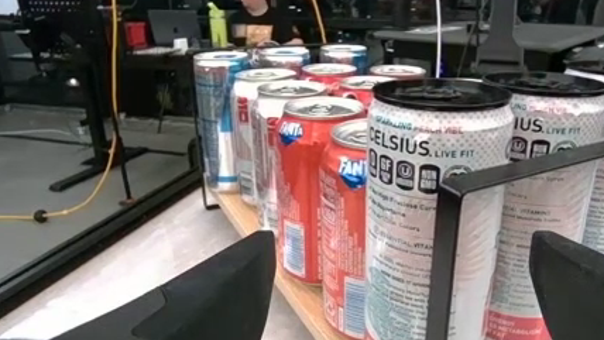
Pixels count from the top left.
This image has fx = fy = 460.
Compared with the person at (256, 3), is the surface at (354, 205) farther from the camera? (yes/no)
no

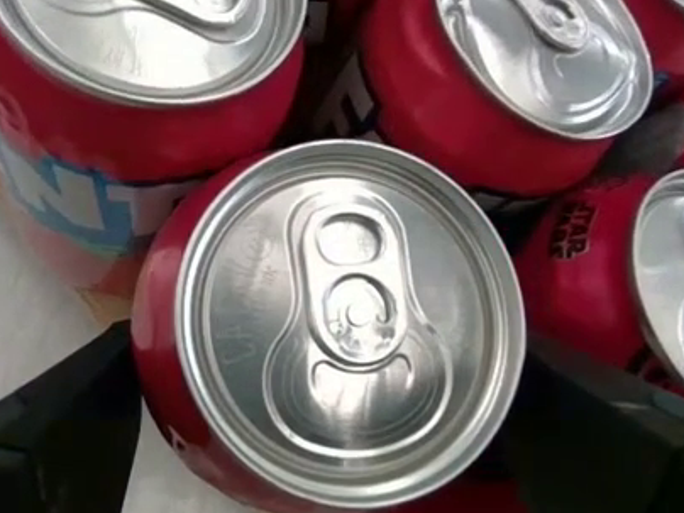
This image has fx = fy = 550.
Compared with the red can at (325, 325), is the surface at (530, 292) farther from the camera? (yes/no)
yes

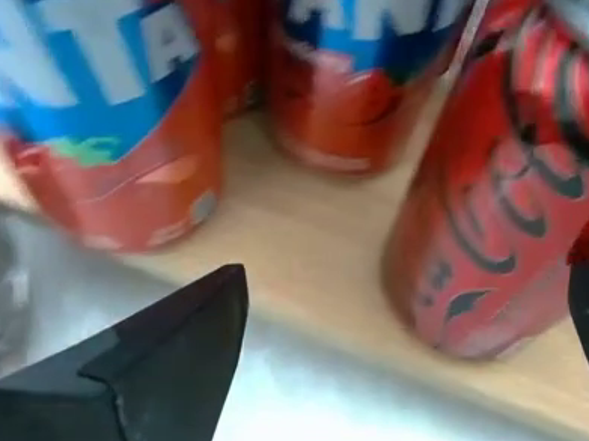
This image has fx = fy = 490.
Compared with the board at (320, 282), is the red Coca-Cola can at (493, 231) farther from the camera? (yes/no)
no

